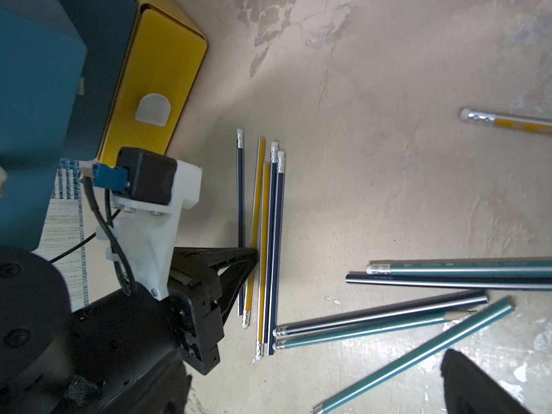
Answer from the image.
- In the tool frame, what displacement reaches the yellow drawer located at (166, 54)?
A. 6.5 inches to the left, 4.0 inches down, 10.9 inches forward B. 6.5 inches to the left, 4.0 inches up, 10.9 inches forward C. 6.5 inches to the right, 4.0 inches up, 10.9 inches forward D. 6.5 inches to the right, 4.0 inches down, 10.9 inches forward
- B. 6.5 inches to the left, 4.0 inches up, 10.9 inches forward
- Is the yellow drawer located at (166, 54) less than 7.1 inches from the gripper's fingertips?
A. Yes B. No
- B. No
